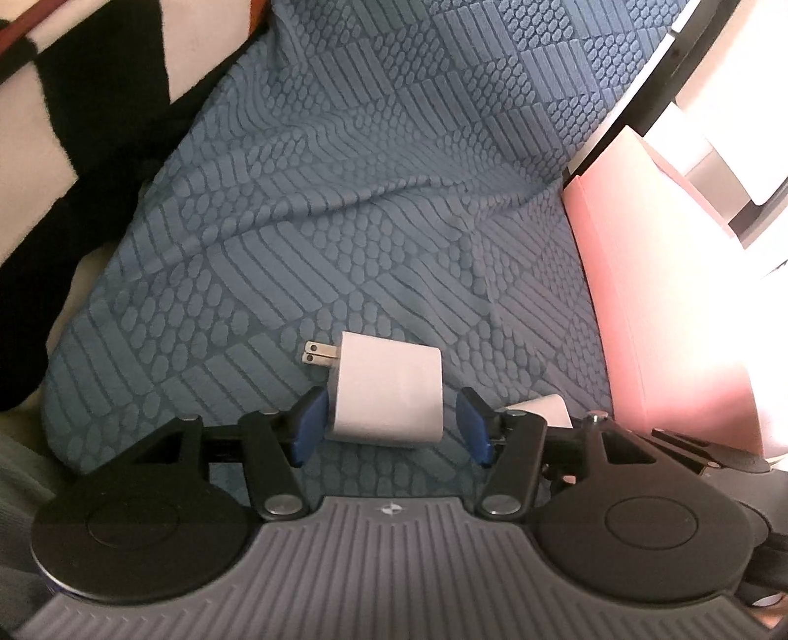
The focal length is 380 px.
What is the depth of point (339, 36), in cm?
28.6
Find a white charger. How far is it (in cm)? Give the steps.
Location: (384, 385)
Edge pixels: (372, 336), (372, 443)
Size in the image = 443 - 336 = 107 px
Real size ≈ 4.3 cm
Distance from the camera = focal length × real size / size in the image = 380 × 4.3 / 107 = 15.3 cm
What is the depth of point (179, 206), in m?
0.20
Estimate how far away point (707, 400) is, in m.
0.18
